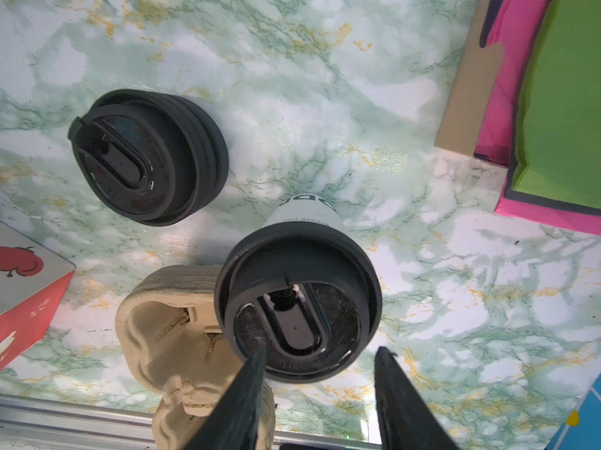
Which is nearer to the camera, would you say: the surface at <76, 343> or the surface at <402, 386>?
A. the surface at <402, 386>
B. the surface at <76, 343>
A.
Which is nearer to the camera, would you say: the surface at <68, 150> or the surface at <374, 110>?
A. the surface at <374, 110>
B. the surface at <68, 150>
A.
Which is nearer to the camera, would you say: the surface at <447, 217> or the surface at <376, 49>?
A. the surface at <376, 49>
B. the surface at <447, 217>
A.
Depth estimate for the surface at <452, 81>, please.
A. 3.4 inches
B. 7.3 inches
B.
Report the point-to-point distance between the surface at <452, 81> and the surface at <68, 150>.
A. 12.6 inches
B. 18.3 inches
A.
